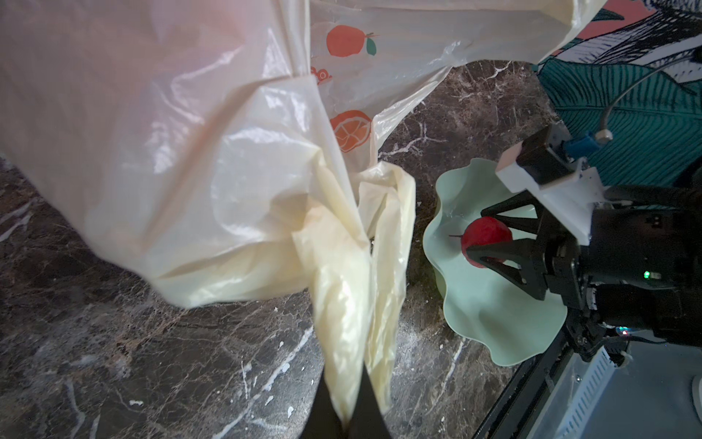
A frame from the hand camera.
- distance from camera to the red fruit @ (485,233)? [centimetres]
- The distance between the lens and the red fruit @ (485,233) is 26.9 centimeters.
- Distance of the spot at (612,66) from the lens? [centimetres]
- The z-distance from the camera to the spot at (612,66) is 50.5 centimeters.
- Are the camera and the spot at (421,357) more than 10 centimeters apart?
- yes
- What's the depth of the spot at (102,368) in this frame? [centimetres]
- The distance between the camera and the spot at (102,368) comes out to 19.4 centimeters.
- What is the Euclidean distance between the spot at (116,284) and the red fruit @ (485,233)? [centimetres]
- The actual distance between the spot at (116,284) and the red fruit @ (485,233) is close to 35.4 centimeters.
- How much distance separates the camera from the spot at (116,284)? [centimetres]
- The distance from the camera to the spot at (116,284) is 20.9 centimeters.
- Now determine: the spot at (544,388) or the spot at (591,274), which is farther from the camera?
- Comparing the spot at (544,388) with the spot at (591,274), the object at greater depth is the spot at (544,388).
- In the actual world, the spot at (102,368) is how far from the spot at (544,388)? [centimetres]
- Straight-line distance, the spot at (102,368) to the spot at (544,388): 51.2 centimeters.
